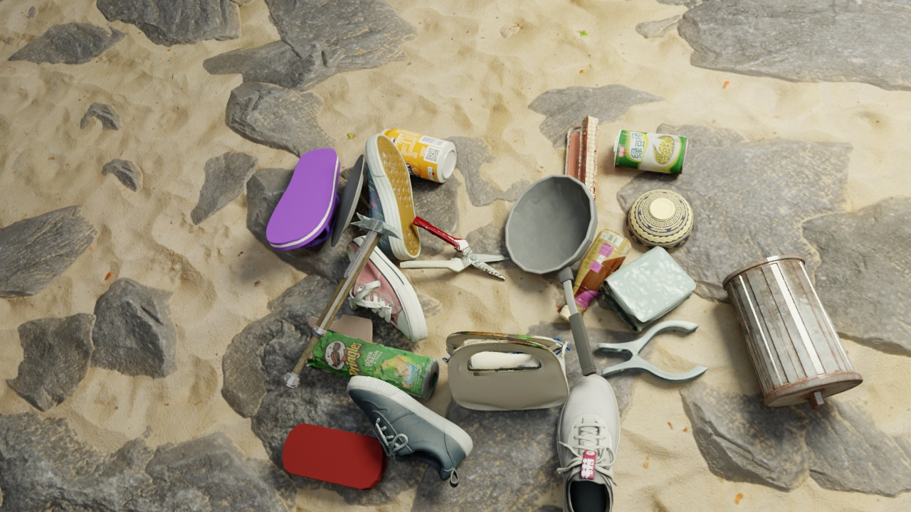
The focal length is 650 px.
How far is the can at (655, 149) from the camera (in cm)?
115.4
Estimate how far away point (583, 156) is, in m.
1.157
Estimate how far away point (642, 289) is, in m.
1.035
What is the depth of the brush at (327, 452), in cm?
107.4
